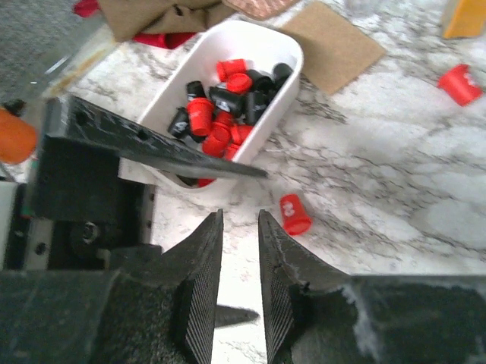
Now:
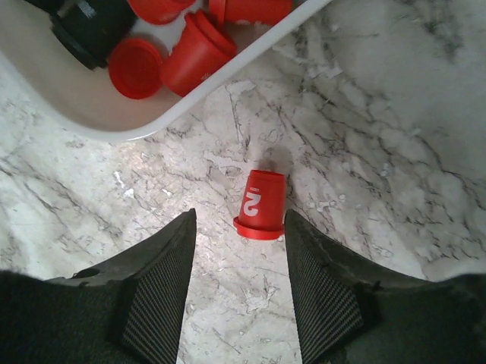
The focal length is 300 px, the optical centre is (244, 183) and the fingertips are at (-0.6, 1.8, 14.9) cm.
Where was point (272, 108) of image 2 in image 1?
[276, 174]
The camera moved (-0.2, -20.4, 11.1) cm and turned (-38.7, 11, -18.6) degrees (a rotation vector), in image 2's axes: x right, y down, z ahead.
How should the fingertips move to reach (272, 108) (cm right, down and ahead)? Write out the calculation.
Match in image 1: (276, 174)
Lens distortion: small
Without the rotation = (276, 174) rotated by (38.7, -11, 18.6) degrees = (260, -63)
Parallax in y = -63 - 108 = -171 px
Pixels from centre = -63 - 183 = -246 px
Depth = (focal length * move down - pixels from centre * move ahead) / parallax = (300 * (-20.4) - (-246) * 11.1) / (-171) = (-6120 - (-2730.6)) / (-171) = -3389.4 / (-171) = 19.8 cm
Right of the camera = (x - centre x) * depth / focal length = (272 - 244) * 19.8 / 300 = 1.8 cm
Down from the camera = (y - centre y) * depth / focal length = (108 - 183) * 19.8 / 300 = -5.0 cm
Offset = (right, down, depth) - fingertips = (1.8, -5.0, 19.8) - (-0.6, 1.8, 14.9) = (2.4, -6.8, 4.9) cm
Between the fingers? no
